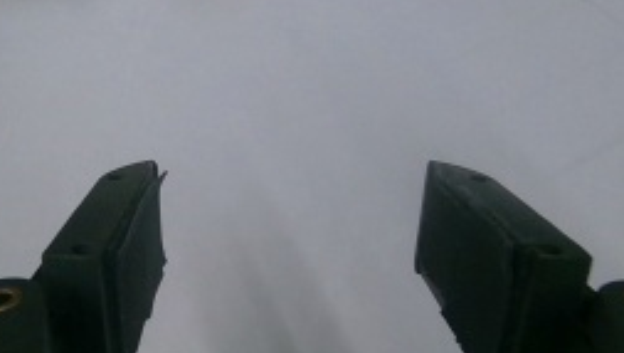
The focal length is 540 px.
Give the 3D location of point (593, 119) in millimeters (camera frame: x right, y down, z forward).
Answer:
(101, -20, 207)

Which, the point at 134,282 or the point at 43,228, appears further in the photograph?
the point at 43,228

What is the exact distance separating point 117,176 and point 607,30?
0.213 meters

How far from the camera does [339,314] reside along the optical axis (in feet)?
0.547

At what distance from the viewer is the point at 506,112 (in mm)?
209

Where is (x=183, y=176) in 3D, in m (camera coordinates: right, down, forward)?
(-0.048, 0.000, 0.196)

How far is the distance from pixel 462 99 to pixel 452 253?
0.131m

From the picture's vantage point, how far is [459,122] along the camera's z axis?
207 millimetres

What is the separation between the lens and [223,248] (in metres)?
0.180

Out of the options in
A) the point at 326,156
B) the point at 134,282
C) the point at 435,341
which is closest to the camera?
the point at 134,282

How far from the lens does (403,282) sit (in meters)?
0.173

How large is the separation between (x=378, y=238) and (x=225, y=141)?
0.068 meters

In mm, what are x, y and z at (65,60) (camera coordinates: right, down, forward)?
(-111, -52, 231)

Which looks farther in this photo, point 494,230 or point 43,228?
point 43,228

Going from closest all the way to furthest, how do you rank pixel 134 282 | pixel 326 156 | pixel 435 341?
pixel 134 282 → pixel 435 341 → pixel 326 156

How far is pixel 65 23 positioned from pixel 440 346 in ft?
0.705

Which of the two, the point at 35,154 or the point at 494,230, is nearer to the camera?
the point at 494,230

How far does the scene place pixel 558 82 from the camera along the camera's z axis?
0.216 m

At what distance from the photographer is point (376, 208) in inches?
7.37

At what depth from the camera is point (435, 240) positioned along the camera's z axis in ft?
0.326

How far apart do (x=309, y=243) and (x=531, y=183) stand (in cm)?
7.8

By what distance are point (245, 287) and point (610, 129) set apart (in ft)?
0.462

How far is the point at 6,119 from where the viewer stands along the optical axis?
0.213 m
